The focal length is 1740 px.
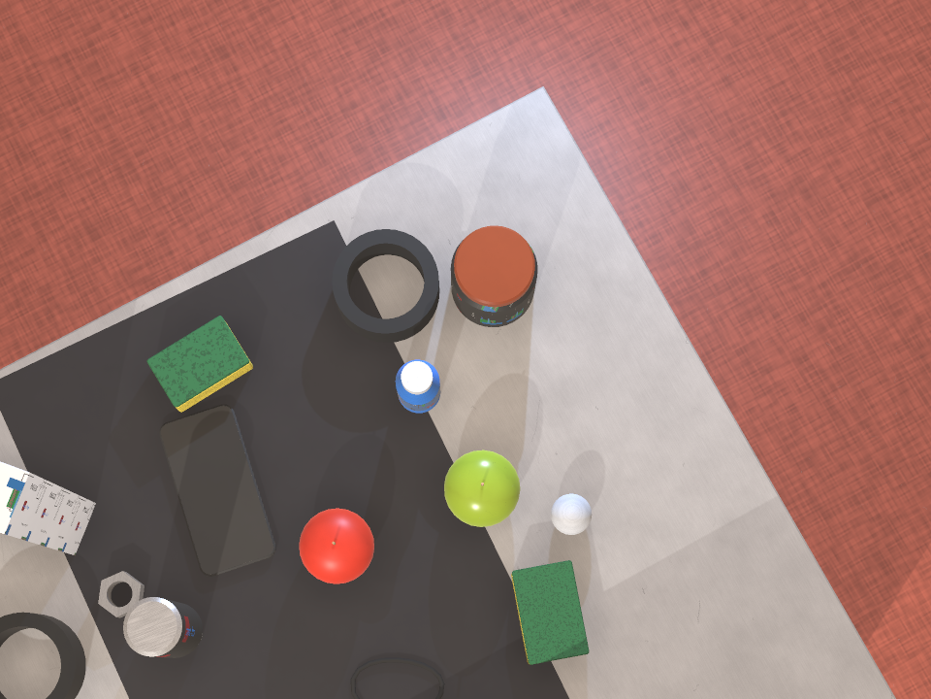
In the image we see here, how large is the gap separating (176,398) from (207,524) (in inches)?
4.99

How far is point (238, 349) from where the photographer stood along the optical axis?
5.596 feet

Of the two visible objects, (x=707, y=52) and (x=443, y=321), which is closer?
(x=443, y=321)

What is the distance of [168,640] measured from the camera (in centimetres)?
156.0

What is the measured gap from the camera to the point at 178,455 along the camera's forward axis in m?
1.72

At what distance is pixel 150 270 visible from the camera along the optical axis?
2569mm

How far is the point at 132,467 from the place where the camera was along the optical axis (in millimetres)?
1722

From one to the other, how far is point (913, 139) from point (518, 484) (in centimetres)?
120.4

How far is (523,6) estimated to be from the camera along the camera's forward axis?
2.64 m

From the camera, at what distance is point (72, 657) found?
1.64 metres

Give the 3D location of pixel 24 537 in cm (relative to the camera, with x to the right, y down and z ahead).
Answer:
(-38.1, 16.2, 150.7)

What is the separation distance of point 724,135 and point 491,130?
0.90 metres

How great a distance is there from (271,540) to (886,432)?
1.15 meters

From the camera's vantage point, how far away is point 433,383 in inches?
65.51

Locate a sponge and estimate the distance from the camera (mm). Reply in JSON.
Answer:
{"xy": [550, 613], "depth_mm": 1664}

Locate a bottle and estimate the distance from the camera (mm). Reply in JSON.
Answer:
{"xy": [418, 385], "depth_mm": 1646}

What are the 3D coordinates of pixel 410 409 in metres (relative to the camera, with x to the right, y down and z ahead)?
(-0.054, 0.059, 1.716)

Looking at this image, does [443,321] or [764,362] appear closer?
[443,321]
